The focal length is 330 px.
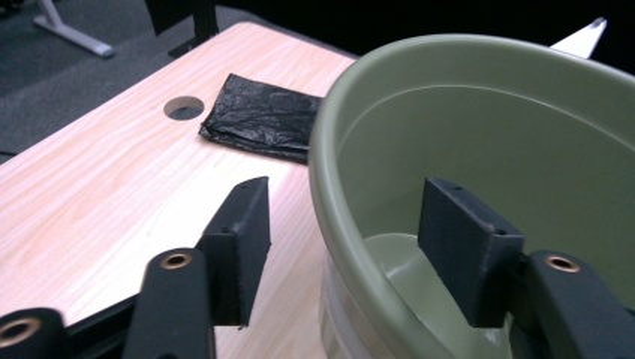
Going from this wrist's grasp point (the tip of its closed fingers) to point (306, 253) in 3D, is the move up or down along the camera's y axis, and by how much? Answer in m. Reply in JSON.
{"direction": "down", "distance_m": 0.063}

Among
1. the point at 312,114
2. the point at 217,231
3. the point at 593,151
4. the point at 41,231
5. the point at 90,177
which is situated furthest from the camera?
the point at 312,114

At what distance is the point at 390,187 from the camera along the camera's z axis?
231 mm

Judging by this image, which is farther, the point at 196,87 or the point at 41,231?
the point at 196,87

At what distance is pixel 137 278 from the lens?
0.902ft

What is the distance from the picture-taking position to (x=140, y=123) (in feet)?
1.283

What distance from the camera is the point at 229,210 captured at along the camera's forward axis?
82mm

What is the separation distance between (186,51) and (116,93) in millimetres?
430

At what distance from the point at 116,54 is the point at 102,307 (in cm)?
172.5

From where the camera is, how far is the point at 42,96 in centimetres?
135.1

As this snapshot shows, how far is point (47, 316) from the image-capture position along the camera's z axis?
53 mm

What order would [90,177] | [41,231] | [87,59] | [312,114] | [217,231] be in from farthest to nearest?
[87,59]
[312,114]
[90,177]
[41,231]
[217,231]

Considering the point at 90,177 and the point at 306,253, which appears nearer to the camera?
the point at 306,253

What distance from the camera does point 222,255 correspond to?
72 mm

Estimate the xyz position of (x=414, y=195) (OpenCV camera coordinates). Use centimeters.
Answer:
(7.1, 1.1, 24.0)

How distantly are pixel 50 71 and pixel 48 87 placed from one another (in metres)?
0.131

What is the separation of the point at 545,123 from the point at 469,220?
0.571 feet

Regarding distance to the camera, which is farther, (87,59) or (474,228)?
(87,59)

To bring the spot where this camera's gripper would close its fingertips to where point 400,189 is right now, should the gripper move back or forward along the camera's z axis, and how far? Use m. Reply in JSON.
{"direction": "forward", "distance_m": 0.121}

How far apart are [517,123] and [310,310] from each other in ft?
0.694

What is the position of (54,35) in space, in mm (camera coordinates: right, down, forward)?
(-1340, -738, 1644)

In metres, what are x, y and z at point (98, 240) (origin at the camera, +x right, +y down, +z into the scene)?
(-0.199, 0.055, 0.292)

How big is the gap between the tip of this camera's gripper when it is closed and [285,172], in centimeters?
26.0

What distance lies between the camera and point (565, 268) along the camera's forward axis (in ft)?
0.209

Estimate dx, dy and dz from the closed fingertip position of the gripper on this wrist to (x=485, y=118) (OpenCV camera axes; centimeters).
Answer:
(10.2, -4.8, 10.2)

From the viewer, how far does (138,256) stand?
28.7 centimetres

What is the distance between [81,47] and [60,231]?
1753 mm
